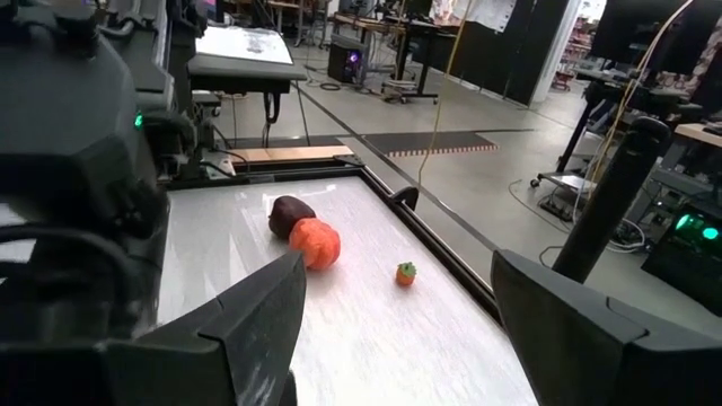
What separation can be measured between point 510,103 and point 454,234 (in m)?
4.04

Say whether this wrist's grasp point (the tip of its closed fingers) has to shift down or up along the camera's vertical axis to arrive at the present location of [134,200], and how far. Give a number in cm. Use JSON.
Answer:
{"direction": "up", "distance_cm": 2.1}

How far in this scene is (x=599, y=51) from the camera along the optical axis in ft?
9.37

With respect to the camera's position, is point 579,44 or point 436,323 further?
point 579,44

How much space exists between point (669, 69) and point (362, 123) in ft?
8.38

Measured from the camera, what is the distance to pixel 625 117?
2515 mm

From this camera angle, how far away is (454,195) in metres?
2.79

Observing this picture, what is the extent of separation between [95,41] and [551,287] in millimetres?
189

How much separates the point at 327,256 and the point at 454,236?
1868mm

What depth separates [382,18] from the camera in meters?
4.78

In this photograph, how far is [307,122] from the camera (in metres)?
3.70

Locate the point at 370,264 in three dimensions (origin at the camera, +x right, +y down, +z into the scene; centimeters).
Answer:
(1.2, 9.8, 60.4)

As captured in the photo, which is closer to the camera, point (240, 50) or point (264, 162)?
point (264, 162)

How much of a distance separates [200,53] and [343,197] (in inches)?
27.55

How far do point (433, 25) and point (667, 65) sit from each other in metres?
2.88

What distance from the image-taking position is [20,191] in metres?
0.13

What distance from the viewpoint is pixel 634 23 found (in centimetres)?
257.7

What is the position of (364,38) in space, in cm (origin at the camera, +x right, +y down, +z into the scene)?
(2.6, -233.3, 513.2)

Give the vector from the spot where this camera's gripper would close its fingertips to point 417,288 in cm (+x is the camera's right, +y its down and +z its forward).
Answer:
(7.5, 11.1, 46.2)

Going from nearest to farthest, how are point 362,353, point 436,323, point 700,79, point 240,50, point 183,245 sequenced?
point 362,353 < point 436,323 < point 183,245 < point 240,50 < point 700,79

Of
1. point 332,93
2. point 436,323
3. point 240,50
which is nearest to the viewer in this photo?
point 436,323

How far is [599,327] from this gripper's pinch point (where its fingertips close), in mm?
55

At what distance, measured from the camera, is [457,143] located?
3.81 meters

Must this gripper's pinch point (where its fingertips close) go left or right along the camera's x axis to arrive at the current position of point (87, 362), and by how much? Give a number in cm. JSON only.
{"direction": "left", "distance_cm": 3.8}

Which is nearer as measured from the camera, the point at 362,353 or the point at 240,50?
the point at 362,353

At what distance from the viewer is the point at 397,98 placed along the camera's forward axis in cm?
505.0

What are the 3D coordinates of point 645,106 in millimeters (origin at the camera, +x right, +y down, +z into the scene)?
(1859, -648, 2388)
